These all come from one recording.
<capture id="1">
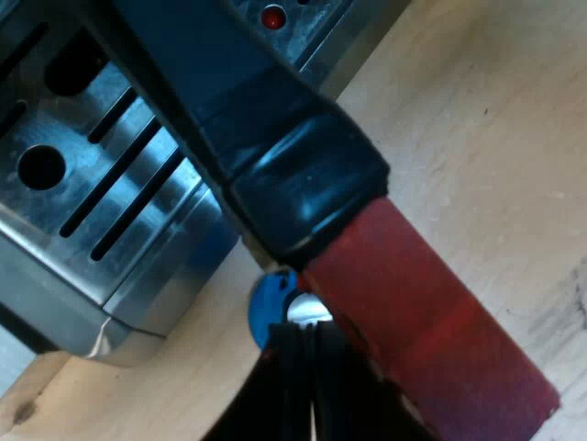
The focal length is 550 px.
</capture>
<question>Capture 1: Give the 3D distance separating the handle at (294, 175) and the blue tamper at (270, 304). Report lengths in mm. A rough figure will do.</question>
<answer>171 mm</answer>
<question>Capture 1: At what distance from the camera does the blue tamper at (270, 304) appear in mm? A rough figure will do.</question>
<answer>259 mm</answer>
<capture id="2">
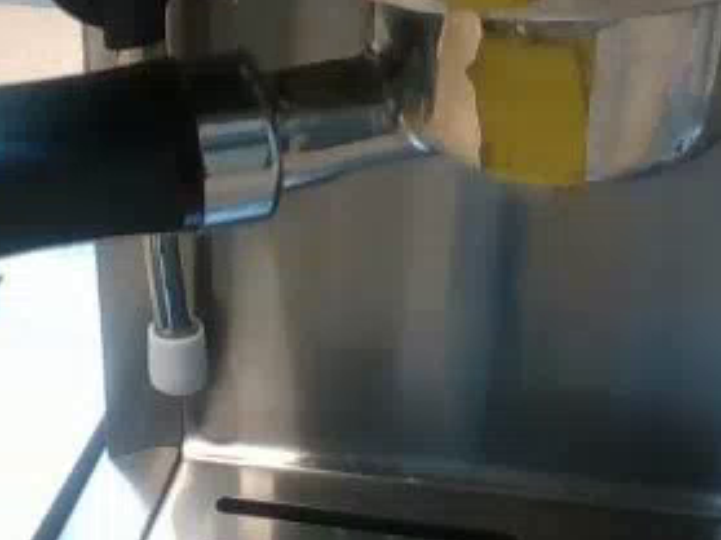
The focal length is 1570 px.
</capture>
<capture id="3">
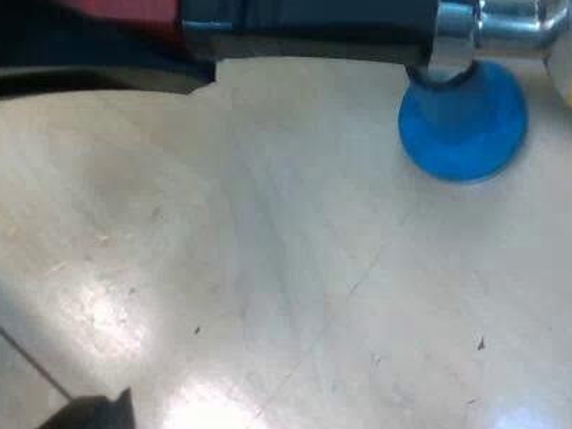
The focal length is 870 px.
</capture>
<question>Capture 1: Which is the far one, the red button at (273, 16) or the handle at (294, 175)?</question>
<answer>the red button</answer>
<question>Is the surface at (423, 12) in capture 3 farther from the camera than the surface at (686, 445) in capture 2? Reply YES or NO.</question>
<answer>NO</answer>
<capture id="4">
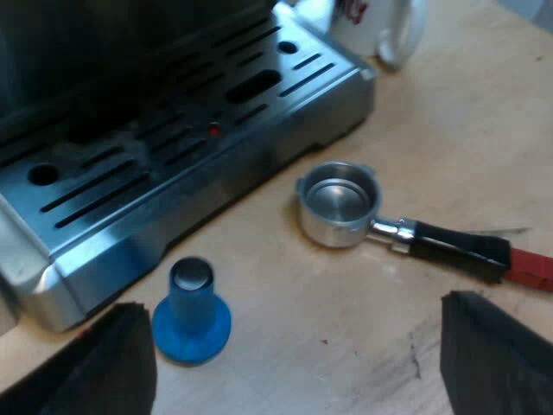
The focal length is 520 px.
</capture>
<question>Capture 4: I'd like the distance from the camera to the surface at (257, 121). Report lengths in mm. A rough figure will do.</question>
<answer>387 mm</answer>
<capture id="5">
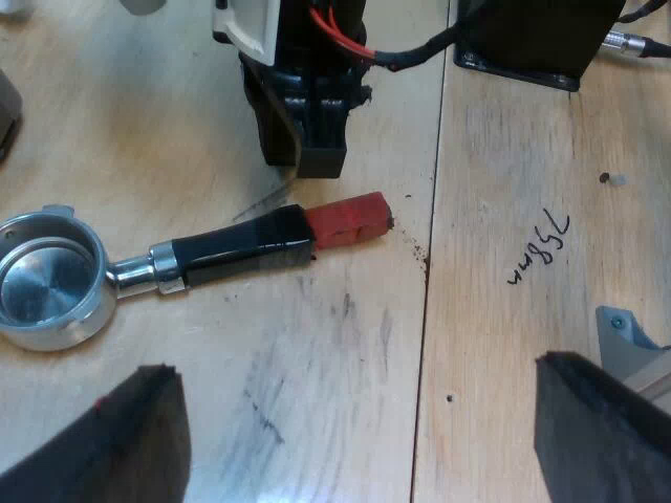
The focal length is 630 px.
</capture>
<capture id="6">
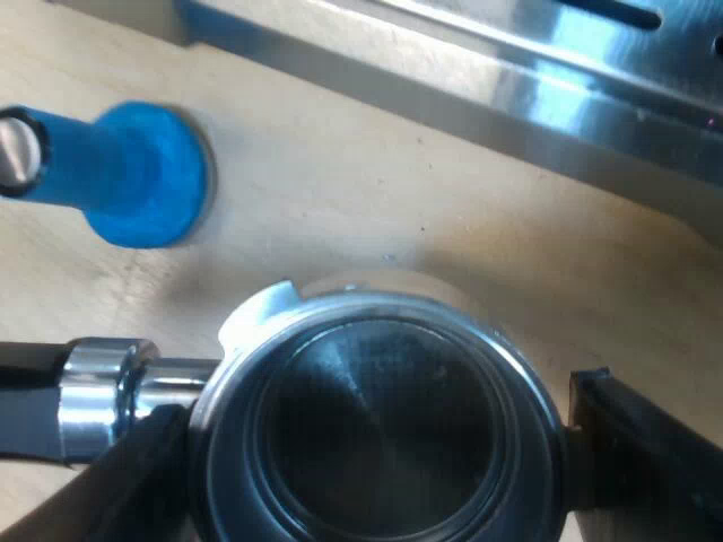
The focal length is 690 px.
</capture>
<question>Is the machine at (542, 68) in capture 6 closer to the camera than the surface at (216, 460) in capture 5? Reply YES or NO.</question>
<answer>YES</answer>
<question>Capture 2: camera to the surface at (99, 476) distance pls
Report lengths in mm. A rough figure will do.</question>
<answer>369 mm</answer>
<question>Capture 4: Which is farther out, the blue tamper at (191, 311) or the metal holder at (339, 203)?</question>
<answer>the metal holder</answer>
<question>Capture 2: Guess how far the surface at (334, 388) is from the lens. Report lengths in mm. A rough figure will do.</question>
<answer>350 mm</answer>
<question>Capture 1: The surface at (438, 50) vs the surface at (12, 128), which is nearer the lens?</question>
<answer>the surface at (12, 128)</answer>
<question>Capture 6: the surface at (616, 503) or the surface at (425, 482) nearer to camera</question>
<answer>the surface at (616, 503)</answer>
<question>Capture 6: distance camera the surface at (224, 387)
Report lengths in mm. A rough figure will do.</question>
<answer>100 mm</answer>
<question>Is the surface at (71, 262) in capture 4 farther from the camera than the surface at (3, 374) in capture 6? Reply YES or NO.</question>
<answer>YES</answer>
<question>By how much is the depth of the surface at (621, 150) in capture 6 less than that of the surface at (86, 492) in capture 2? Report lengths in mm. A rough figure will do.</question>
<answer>202 mm</answer>
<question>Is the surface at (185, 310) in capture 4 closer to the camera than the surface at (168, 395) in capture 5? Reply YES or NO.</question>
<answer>NO</answer>
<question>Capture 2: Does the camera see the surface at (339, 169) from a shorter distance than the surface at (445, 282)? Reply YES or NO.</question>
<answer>YES</answer>
